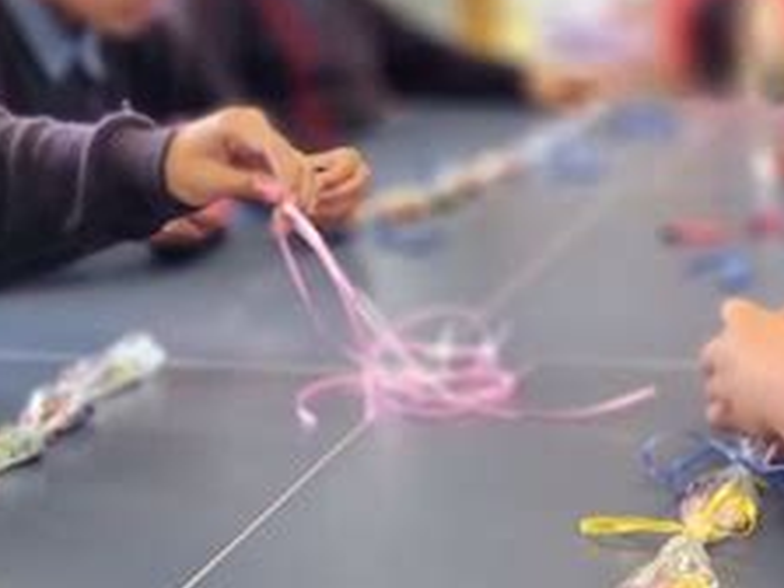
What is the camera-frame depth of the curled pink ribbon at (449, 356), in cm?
122.6
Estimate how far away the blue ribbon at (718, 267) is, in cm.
152.4
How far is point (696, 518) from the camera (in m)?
0.935
